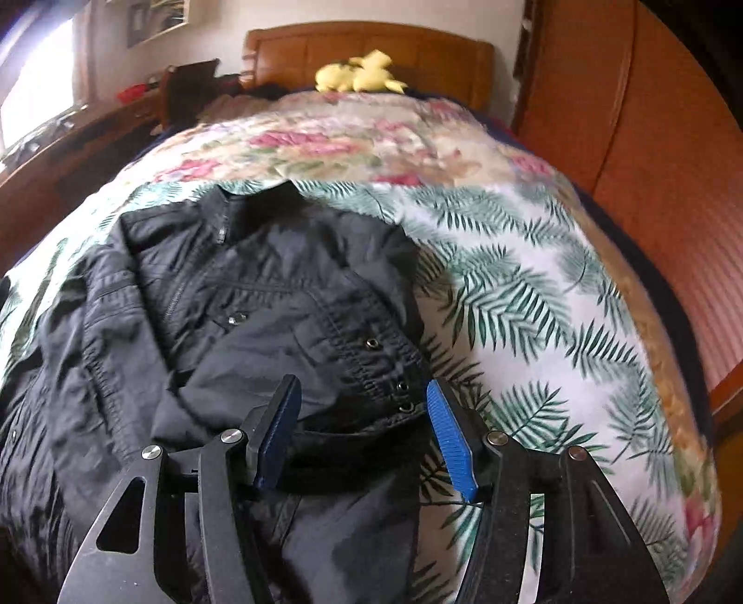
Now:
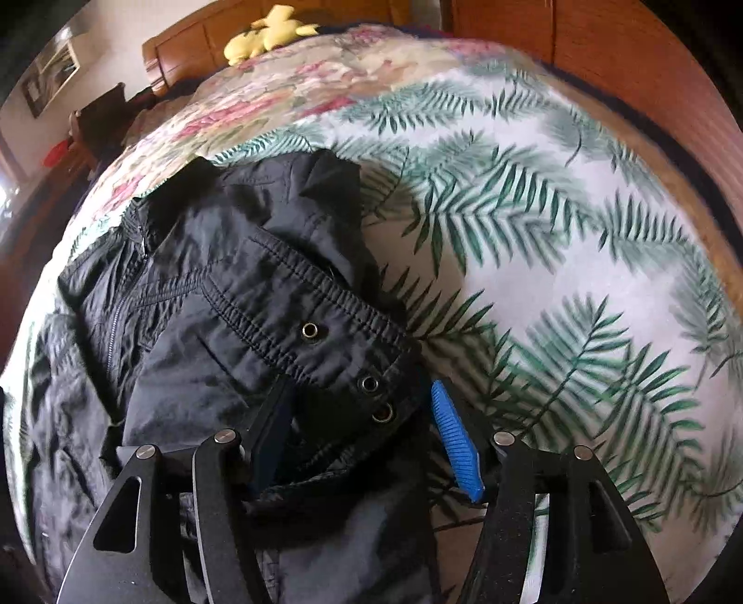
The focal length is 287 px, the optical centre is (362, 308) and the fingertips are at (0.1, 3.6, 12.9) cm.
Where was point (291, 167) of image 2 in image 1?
[372, 231]
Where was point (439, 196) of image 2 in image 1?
[469, 292]
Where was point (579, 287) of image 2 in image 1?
[542, 377]
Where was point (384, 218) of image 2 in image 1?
[428, 294]
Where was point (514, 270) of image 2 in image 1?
[503, 355]
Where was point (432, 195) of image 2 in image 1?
[464, 289]
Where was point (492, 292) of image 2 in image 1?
[485, 365]
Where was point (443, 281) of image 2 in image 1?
[456, 349]
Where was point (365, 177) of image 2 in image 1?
[421, 258]
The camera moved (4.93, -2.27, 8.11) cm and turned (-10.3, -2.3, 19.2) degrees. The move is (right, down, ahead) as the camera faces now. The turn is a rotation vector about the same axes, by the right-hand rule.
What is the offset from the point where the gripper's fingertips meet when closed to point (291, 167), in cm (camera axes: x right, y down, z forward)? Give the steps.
Match in image 1: (372, 231)
Lens distortion: too large to triangulate
Depth ≈ 24.1 cm
Right of the camera ≈ -6.7 cm
Down from the camera ≈ -13.3 cm
Offset = (right, down, depth) - fingertips = (-6.7, -13.3, 24.1) - (0.1, 3.6, 12.9) = (-6.8, -16.9, 11.2) cm
Is that point where the fingertips would close? no
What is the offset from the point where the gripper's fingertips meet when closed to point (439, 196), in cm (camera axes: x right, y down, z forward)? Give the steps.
Match in image 1: (469, 292)
Lens distortion: small
Without the rotation = (469, 292) rotated by (10.3, 2.3, -19.2) degrees = (466, 201)
Disparity in x = 466 - 439 = 27 px
Pixels from centre = 466 - 362 = 104 px
Depth = (focal length × move right - pixels from centre × move ahead) / disparity = (287 × 4.93 - 104 × 8.11) / 27 = (1414.91 - 843.44) / 27 = 571.47 / 27 = 21.2 cm
Right of the camera ≈ 6.2 cm
Down from the camera ≈ -9.0 cm
Offset = (right, down, depth) - fingertips = (6.2, -9.0, 21.2) - (0.1, 3.6, 12.9) = (6.1, -12.6, 8.3) cm
Is that point where the fingertips would close? no
